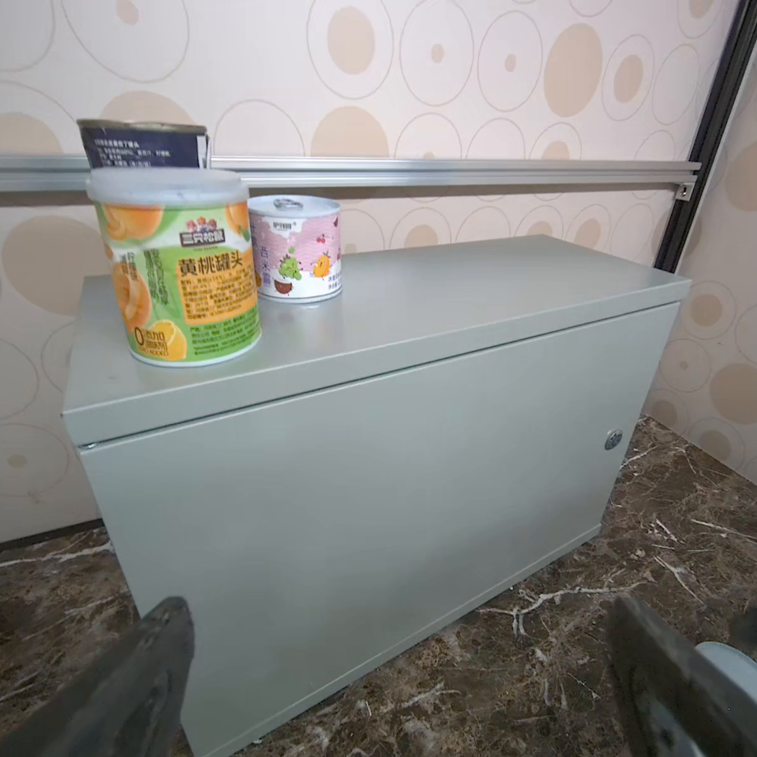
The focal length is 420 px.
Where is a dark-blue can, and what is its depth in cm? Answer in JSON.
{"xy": [118, 143], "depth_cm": 24.9}
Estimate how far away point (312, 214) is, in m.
0.301
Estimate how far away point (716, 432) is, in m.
0.832
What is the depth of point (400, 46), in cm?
51.0
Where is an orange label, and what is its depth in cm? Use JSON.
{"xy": [219, 295], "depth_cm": 22.6}
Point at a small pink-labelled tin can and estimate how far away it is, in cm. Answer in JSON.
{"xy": [294, 222], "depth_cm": 29.8}
